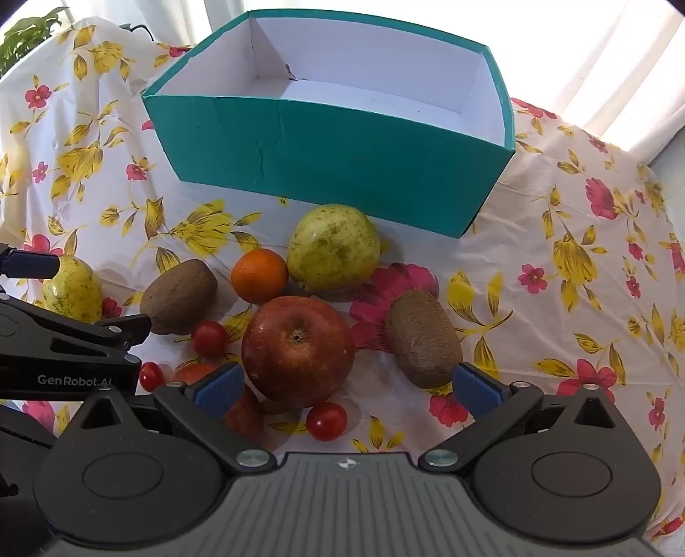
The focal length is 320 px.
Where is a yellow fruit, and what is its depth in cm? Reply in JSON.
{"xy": [334, 248], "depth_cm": 19.9}
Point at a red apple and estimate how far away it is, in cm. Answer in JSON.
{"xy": [298, 345], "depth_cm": 17.3}
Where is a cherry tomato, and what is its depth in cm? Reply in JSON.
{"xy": [326, 420], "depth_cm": 18.9}
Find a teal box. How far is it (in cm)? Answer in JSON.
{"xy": [388, 118], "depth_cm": 17.4}
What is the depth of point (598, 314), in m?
0.252
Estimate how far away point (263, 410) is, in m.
0.204
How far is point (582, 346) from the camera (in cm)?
23.8
